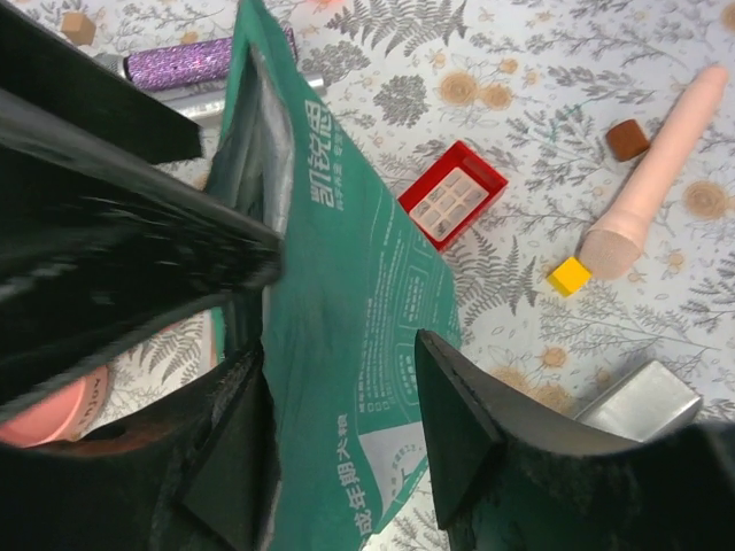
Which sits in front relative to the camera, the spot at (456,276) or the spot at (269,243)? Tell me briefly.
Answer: The spot at (269,243) is in front.
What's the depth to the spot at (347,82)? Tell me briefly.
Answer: About 0.545 m from the camera.
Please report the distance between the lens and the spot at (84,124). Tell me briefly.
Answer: Somewhere near 0.160 m.
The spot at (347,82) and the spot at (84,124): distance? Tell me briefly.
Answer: Around 0.424 m.
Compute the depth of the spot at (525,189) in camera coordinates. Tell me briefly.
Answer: 0.499 m.
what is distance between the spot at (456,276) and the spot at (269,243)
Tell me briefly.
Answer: About 0.388 m, straight-line.
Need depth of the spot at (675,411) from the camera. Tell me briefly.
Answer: 0.415 m.
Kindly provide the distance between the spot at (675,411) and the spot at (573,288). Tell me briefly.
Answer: Somewhere around 0.128 m.
